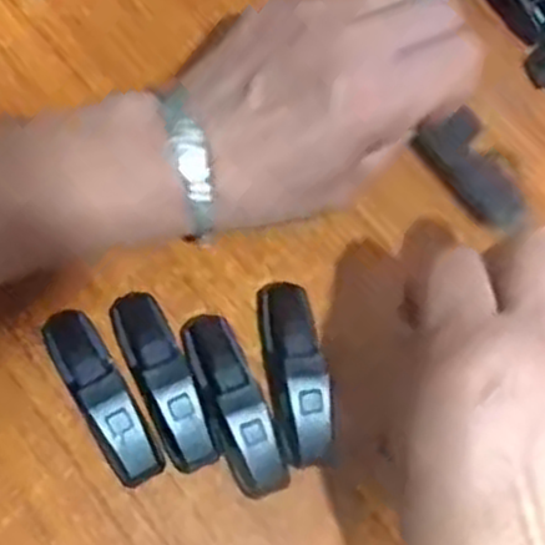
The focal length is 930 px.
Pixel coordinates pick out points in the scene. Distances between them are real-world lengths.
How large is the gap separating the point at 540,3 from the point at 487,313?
0.195 metres

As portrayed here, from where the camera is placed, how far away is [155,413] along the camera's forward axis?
0.357 metres

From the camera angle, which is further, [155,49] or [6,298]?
[155,49]

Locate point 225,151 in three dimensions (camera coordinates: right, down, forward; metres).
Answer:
(-0.018, -0.044, 0.346)

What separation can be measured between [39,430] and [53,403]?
13 millimetres

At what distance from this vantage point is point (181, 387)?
354 millimetres

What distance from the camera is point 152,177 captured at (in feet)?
1.115

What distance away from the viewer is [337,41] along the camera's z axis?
34.4 centimetres

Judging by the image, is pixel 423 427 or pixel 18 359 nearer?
pixel 423 427

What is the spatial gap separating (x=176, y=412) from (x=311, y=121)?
0.118 metres

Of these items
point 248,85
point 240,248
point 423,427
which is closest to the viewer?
point 423,427

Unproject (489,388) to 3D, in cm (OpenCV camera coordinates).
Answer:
(6.5, 3.6, 28.7)

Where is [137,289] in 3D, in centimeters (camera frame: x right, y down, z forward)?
(-5.7, 0.7, 38.8)

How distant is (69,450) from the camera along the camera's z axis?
1.194 feet

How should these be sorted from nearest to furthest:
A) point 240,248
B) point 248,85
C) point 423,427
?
point 423,427, point 248,85, point 240,248

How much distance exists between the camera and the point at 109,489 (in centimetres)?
36.0

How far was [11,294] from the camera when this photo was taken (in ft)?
1.227

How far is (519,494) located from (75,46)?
26.5cm

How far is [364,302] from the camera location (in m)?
0.395

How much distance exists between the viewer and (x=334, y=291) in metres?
0.396

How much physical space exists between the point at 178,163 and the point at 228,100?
0.031m

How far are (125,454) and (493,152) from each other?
19.9 centimetres
